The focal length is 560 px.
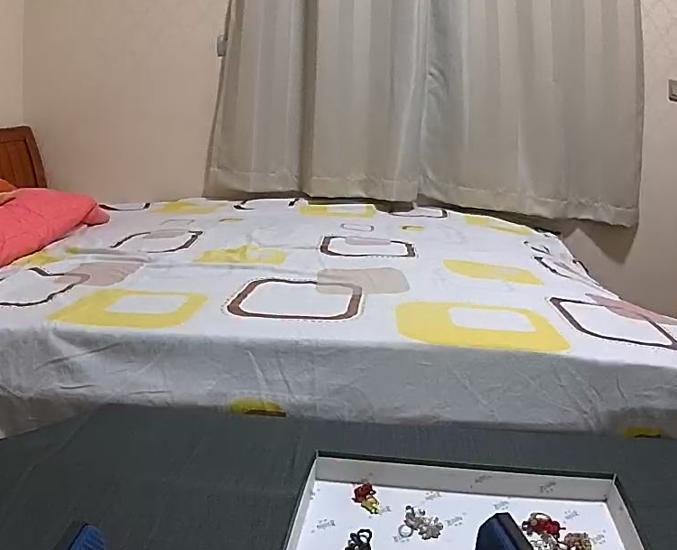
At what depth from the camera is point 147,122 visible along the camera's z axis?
210.5cm

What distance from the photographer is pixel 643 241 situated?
6.836ft

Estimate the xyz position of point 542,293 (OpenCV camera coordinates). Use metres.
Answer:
(0.406, 0.026, 1.051)

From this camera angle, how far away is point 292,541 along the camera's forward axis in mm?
426

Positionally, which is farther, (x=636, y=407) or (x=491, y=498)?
(x=636, y=407)

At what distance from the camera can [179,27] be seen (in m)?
2.010

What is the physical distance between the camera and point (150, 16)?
2001mm

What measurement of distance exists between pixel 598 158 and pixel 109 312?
1848 mm

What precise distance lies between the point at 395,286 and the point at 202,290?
0.356m

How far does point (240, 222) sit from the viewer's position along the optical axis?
1686 mm

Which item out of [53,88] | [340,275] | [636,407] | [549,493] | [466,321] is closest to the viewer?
[549,493]

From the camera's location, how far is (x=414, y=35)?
1875mm

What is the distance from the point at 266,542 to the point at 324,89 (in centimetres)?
175.1

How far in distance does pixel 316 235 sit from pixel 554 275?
633mm

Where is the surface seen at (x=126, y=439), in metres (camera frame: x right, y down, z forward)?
(-0.259, 0.195, 0.618)

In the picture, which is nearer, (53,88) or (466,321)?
(466,321)

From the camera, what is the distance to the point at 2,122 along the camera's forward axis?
6.394ft

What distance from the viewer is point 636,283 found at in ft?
6.982

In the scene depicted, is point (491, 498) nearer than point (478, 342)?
Yes

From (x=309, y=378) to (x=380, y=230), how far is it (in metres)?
0.954

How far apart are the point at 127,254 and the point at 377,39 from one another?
1.231 m

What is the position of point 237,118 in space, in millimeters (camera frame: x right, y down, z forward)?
(-365, -600, 2017)

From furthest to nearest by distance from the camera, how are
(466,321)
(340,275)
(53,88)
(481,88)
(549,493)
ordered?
(53,88), (481,88), (340,275), (466,321), (549,493)
